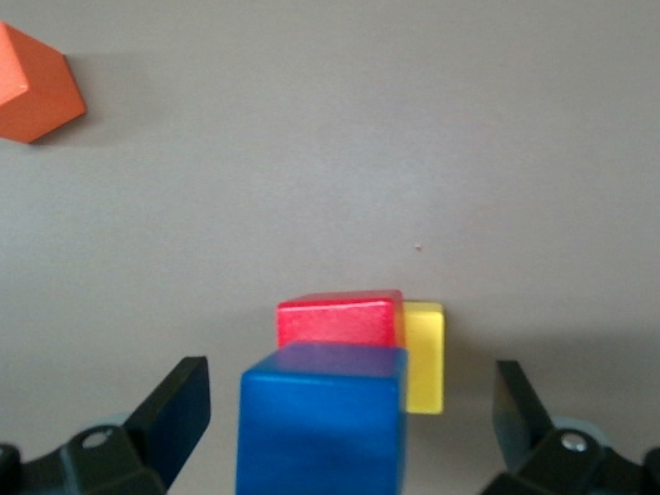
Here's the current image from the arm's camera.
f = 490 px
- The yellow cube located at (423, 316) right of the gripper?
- yes
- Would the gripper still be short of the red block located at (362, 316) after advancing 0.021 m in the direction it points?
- yes
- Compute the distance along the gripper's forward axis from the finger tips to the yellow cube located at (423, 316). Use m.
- About 0.079 m, forward only.
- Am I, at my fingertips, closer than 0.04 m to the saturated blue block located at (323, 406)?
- yes
